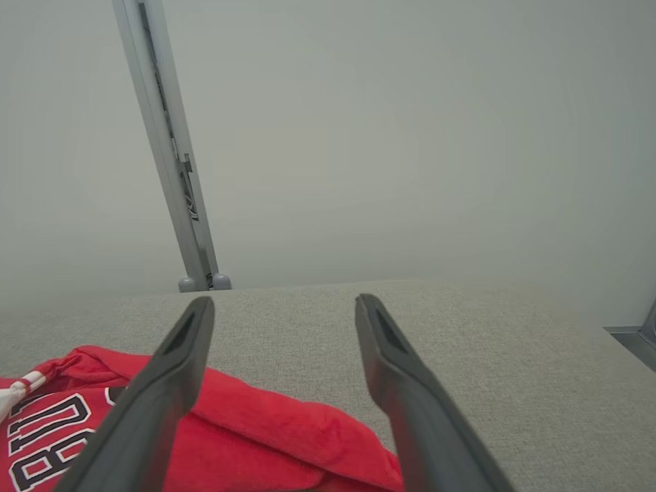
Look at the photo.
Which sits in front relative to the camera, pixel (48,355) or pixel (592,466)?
Pixel (592,466)
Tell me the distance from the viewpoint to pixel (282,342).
35.4 cm
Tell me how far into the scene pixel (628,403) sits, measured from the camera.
29.5 cm
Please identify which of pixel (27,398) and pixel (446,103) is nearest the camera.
Pixel (27,398)
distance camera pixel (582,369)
33.0 cm
